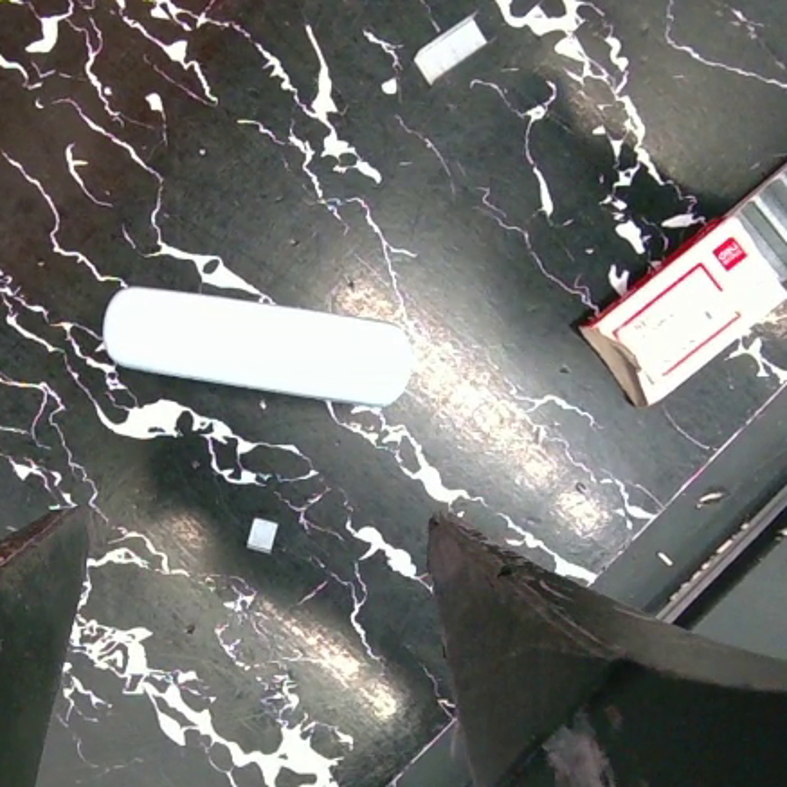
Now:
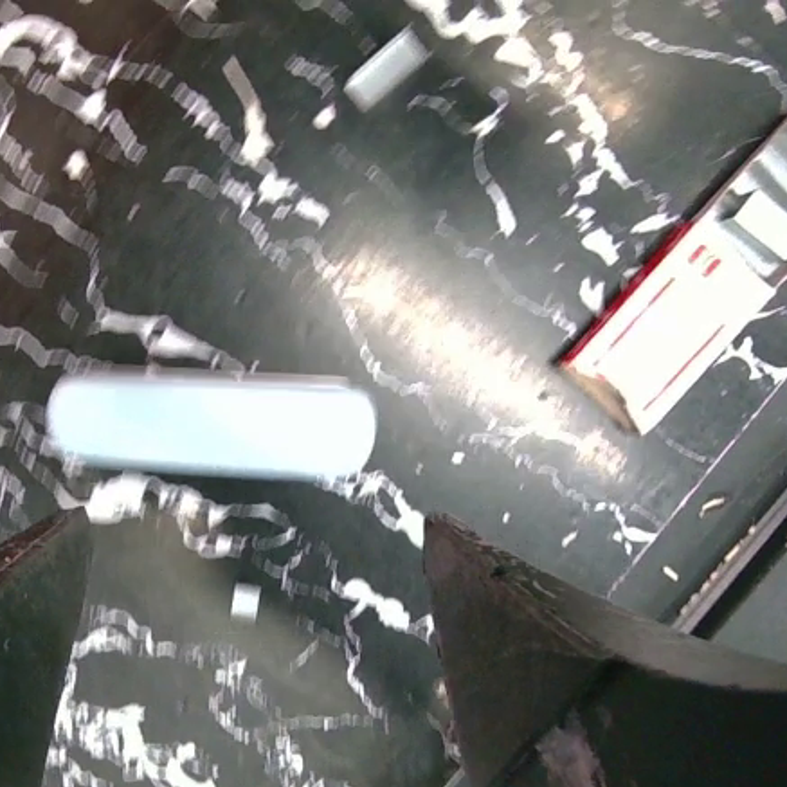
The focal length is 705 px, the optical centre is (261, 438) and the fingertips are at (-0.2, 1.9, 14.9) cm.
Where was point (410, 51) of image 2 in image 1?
[475, 35]
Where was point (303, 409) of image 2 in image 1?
[348, 336]
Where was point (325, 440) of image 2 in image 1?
[362, 371]
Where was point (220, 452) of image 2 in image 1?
[260, 376]
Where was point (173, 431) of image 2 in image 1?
[222, 345]
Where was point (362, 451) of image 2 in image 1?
[398, 382]
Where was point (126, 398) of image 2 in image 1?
[179, 306]
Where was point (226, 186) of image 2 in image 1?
[292, 138]
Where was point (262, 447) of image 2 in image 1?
[304, 369]
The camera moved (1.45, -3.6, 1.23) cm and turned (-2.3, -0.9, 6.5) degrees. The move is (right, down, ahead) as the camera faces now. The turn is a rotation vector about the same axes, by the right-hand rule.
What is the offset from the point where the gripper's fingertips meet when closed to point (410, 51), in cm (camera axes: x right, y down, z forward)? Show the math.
Match in image 1: (475, 35)
Lens distortion: small
With the camera's turn undone = (475, 35) rotated by (2.3, 0.9, -6.5) degrees = (443, -29)
Parallax in y = -29 - 51 = -80 px
Pixels from centre = -29 - 438 = -467 px
Depth = (focal length * move down - pixels from centre * move ahead) / parallax = (705 * (-3.6) - (-467) * 1.23) / (-80) = (-2538 - (-574.41)) / (-80) = -1963.59 / (-80) = 24.5 cm
Right of the camera ≈ 5.3 cm
Down from the camera ≈ -13.6 cm
Offset = (right, down, depth) - fingertips = (5.3, -13.6, 24.5) - (-0.2, 1.9, 14.9) = (5.5, -15.5, 9.6) cm
Would the fingertips close on that exact spot? no
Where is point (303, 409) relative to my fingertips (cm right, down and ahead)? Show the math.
Match in image 1: (348, 336)
Lens distortion: small
With the camera's turn undone = (348, 336) rotated by (2.3, 0.9, -6.5) degrees = (346, 297)
Parallax in y = 297 - 409 = -112 px
Pixels from centre = 297 - 438 = -141 px
Depth = (focal length * move down - pixels from centre * move ahead) / parallax = (705 * (-3.6) - (-141) * 1.23) / (-112) = (-2538 - (-173.43)) / (-112) = -2364.57 / (-112) = 21.1 cm
Right of the camera = (x - centre x) * depth / focal length = (303 - 261) * 21.1 / 705 = 1.3 cm
Down from the camera = (y - centre y) * depth / focal length = (409 - 438) * 21.1 / 705 = -0.9 cm
Offset = (right, down, depth) - fingertips = (1.3, -0.9, 21.1) - (-0.2, 1.9, 14.9) = (1.5, -2.8, 6.2) cm
Would the fingertips close on that exact spot? no
